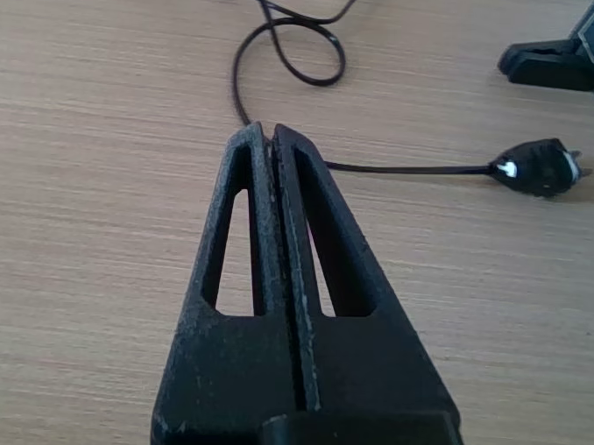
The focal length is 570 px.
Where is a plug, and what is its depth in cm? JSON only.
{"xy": [536, 167], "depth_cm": 29.9}
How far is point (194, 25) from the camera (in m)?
0.377
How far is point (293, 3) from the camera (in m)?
0.405
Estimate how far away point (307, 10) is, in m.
0.402
